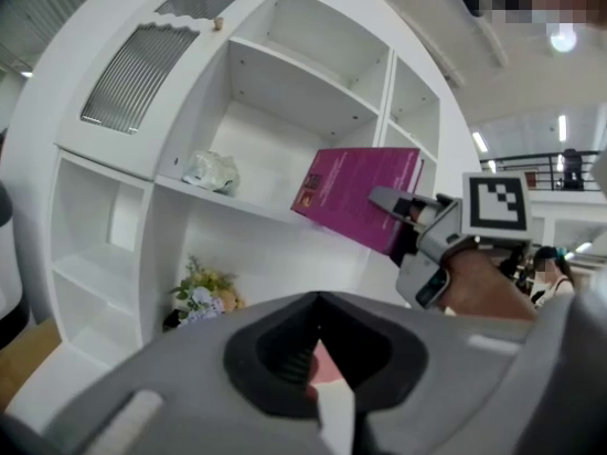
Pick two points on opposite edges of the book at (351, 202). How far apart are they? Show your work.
Actual span ~ 15.7 cm
Endpoints: (338, 233), (375, 148)
Apparent span = sqrt((375 - 338)**2 + (233 - 148)**2) = 93 px
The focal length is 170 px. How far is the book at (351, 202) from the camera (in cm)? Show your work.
Depth = focal length * actual span / apparent span = 170 * 15.7 / 93 = 28.7 cm
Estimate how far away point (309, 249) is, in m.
0.59
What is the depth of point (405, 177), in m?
0.21
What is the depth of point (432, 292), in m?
0.14
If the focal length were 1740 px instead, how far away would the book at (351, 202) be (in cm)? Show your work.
Depth = focal length * actual span / apparent span = 1740 * 15.7 / 93 = 293.7 cm
